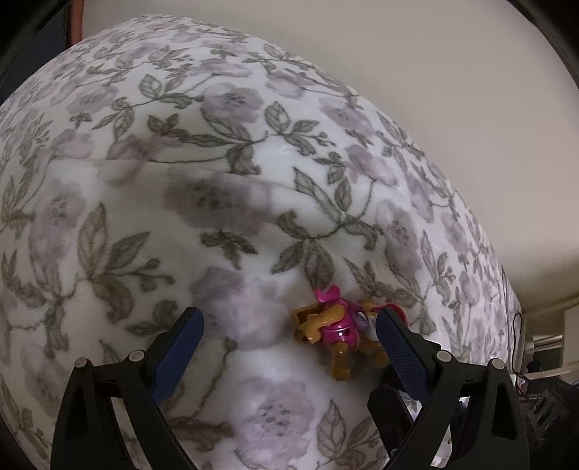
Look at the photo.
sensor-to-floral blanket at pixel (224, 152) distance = 15.3 centimeters.
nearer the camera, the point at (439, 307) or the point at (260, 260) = The point at (260, 260).
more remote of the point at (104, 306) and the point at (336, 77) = The point at (336, 77).
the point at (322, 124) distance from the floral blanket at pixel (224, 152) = 11.3 centimeters.
